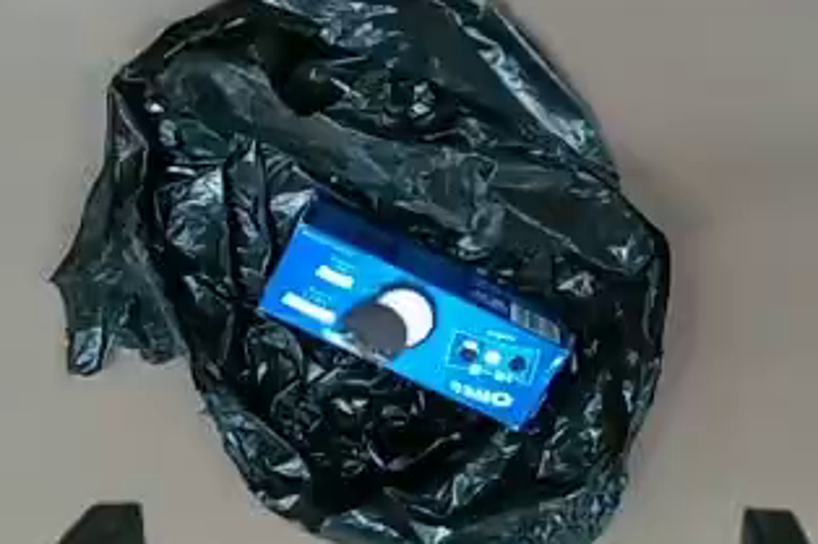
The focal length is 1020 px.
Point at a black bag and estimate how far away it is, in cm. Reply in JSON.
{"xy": [379, 118], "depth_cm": 52.0}
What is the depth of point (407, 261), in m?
0.591
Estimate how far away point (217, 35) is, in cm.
53.7
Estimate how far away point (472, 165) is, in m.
0.514
